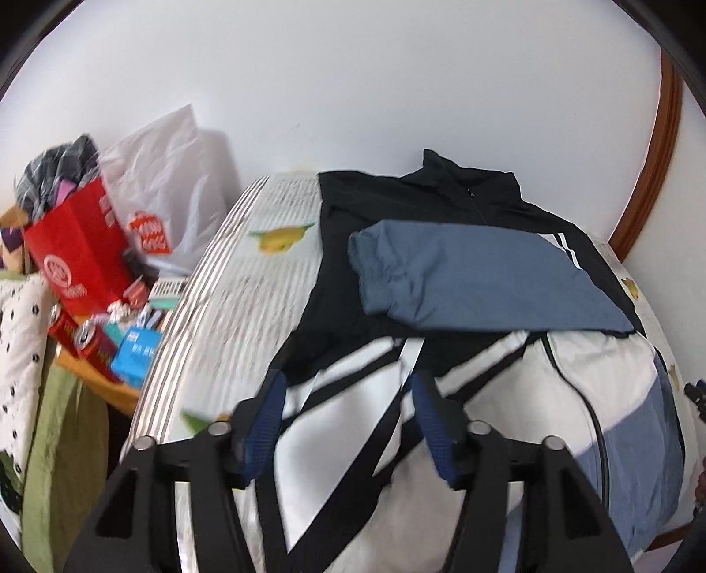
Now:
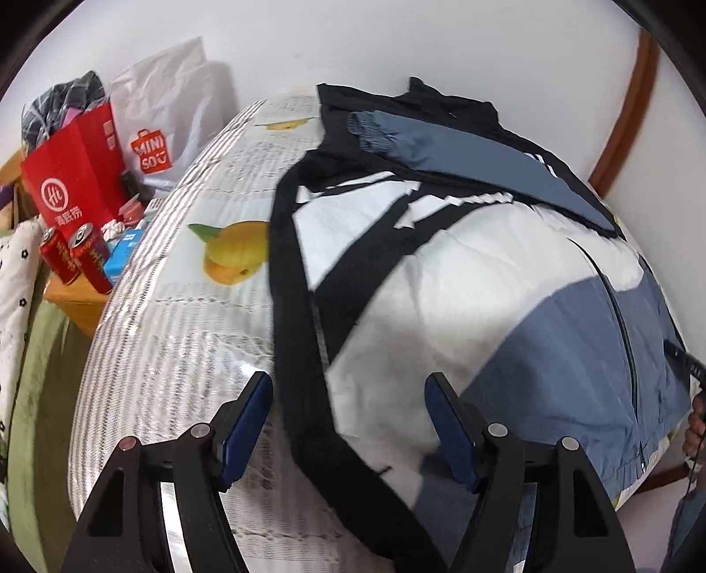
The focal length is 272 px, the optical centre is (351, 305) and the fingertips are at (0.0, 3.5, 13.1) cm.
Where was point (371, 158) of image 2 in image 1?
[367, 325]
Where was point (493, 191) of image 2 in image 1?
[505, 335]
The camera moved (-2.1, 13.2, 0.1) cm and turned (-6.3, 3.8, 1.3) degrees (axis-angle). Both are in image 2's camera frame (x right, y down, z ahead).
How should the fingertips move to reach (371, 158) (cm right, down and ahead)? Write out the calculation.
Match in image 1: (367, 325)
Lens distortion: too large to triangulate
Depth by eye ≈ 23.1 cm
Right of the camera ≈ 1.9 cm
Down from the camera ≈ -14.0 cm
From the fingertips = (right, down, depth) - fingertips = (1.9, -14.0, 23.1) - (0.0, 3.5, 13.1) = (1.9, -17.5, 10.0) cm
Between the fingers? no
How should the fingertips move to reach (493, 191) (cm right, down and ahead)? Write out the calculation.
Match in image 1: (505, 335)
Lens distortion: too large to triangulate
Depth by eye ≈ 25.9 cm
Right of the camera ≈ 16.1 cm
Down from the camera ≈ -12.9 cm
From the fingertips = (right, down, depth) - fingertips = (16.1, -12.9, 25.9) - (0.0, 3.5, 13.1) = (16.1, -16.4, 12.8) cm
Between the fingers? no
